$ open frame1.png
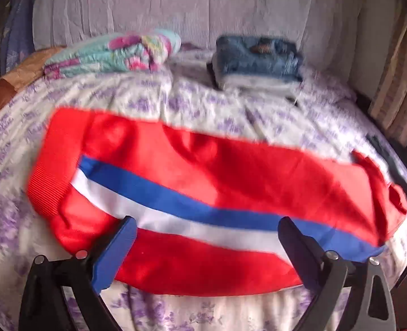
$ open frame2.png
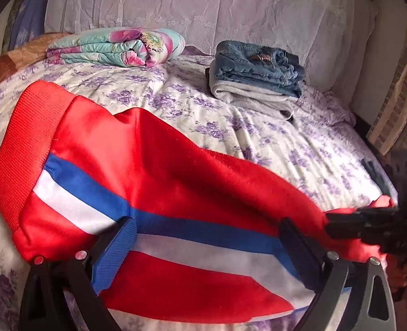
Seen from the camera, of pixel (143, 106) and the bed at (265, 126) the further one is the bed at (265, 126).
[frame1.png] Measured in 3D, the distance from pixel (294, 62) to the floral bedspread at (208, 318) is 19.7 inches.
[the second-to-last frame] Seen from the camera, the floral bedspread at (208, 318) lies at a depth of 3.3 inches.
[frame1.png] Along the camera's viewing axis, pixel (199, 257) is 4.2 inches out.
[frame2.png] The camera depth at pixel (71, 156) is 3.4 inches.
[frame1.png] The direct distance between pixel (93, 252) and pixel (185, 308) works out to 2.9 inches.
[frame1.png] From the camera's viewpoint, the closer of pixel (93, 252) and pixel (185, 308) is pixel (93, 252).
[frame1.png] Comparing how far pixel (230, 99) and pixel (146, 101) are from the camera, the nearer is pixel (146, 101).
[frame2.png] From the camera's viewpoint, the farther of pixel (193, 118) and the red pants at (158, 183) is pixel (193, 118).
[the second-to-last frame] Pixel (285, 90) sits 15.8 inches from the camera.
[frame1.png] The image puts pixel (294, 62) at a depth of 13.3 inches.
